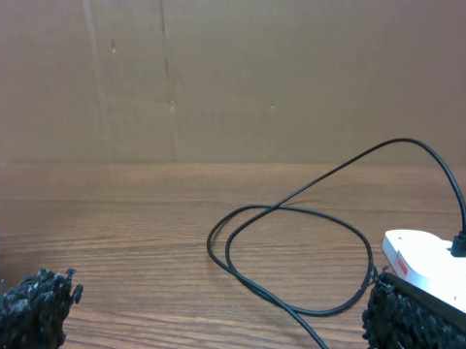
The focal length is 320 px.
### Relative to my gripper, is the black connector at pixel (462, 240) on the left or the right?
Right

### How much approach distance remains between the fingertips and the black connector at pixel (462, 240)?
Roughly 6.9 inches

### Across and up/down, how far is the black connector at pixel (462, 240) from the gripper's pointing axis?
Right: 9.1 inches / down: 4.4 inches

